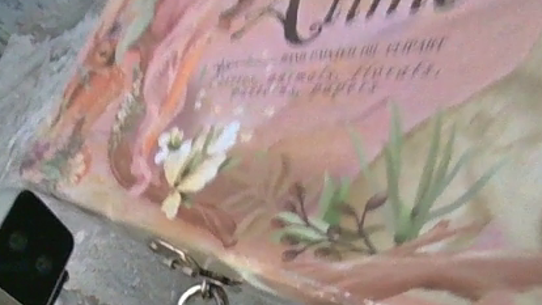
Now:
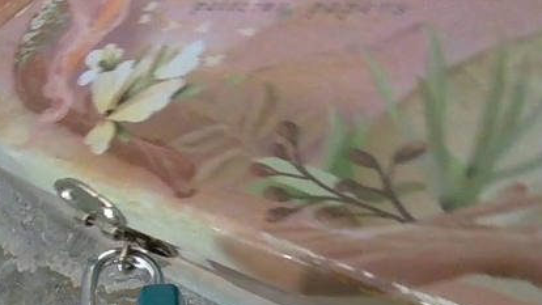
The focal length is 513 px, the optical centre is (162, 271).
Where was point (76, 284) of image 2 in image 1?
out of view
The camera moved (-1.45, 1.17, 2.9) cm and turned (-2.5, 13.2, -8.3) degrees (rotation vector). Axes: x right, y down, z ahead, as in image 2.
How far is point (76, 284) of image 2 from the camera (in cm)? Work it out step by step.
In image 1: out of view, so can't triangulate
Depth by eye ≈ 21.6 cm
